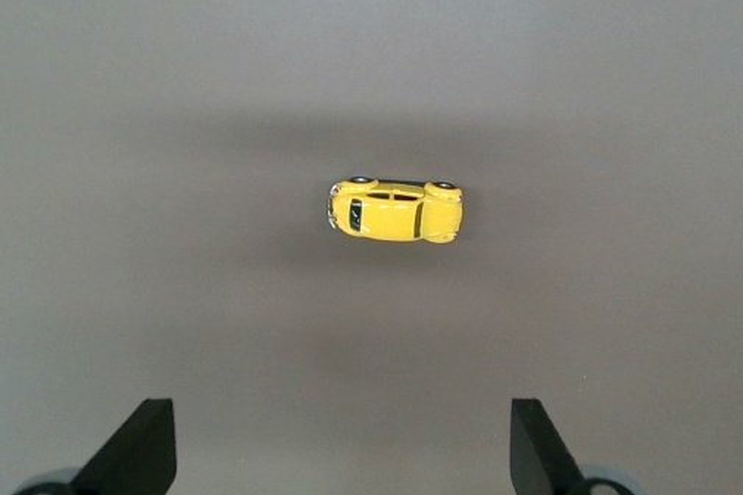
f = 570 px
fingertips to the car - 28.5cm
